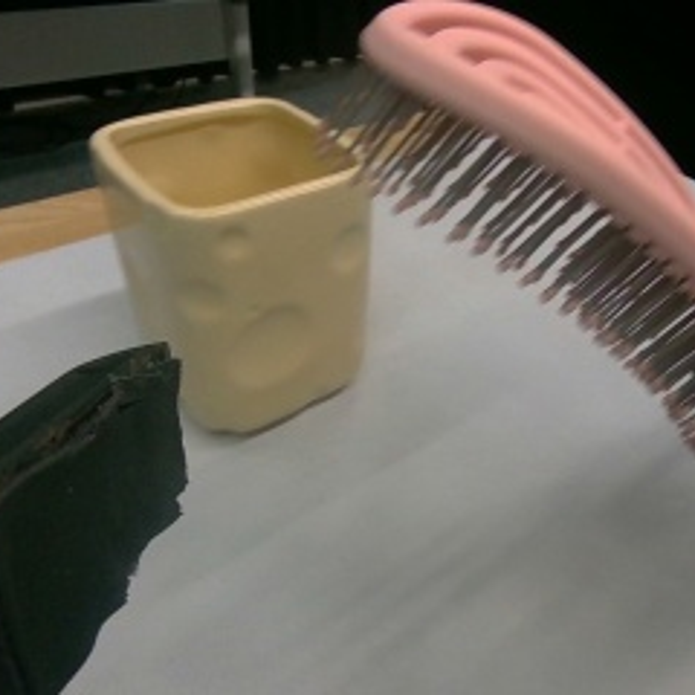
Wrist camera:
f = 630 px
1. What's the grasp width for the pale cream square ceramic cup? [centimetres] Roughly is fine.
10
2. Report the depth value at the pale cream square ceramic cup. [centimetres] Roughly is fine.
20
